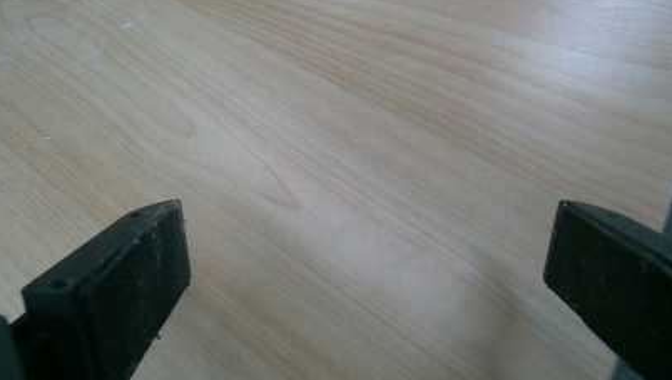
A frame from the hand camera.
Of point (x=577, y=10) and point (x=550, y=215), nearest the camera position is point (x=550, y=215).
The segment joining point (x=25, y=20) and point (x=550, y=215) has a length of 8.9 inches.
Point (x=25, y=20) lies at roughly 6.3 inches from the camera.
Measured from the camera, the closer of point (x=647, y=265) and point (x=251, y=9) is point (x=647, y=265).
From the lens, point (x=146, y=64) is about 5.8 inches away.
